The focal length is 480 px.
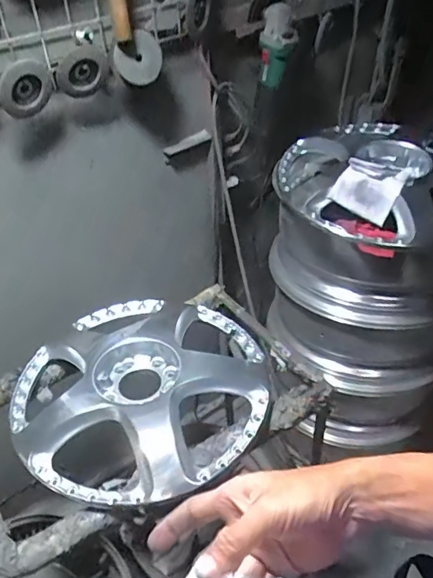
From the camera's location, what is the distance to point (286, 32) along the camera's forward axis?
0.994 meters

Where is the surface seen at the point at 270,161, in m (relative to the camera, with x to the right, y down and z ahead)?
(0.131, -0.307, 1.217)

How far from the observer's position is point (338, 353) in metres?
1.110

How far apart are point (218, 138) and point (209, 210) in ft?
0.523

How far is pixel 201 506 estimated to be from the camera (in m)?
0.397

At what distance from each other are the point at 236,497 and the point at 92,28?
30.38 inches

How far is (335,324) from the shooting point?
1.066 meters

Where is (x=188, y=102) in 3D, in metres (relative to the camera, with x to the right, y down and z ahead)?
(-0.057, -0.369, 0.995)

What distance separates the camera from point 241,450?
0.685 meters

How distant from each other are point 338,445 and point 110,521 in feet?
2.556

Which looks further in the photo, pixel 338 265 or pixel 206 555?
pixel 338 265

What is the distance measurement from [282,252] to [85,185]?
445mm

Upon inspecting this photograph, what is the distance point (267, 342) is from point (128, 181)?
455 mm

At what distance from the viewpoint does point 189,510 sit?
15.80 inches

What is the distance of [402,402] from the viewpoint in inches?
45.55

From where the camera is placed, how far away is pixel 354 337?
106.1 centimetres

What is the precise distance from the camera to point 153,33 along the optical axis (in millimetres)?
890

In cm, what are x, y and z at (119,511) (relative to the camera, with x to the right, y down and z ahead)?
(-13.3, 30.4, 63.3)

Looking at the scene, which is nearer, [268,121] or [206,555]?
[206,555]

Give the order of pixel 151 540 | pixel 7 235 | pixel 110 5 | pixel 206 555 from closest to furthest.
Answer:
pixel 206 555, pixel 151 540, pixel 110 5, pixel 7 235

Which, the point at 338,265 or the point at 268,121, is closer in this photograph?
the point at 338,265

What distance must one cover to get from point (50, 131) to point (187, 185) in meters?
0.325

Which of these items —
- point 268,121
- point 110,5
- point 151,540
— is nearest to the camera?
point 151,540
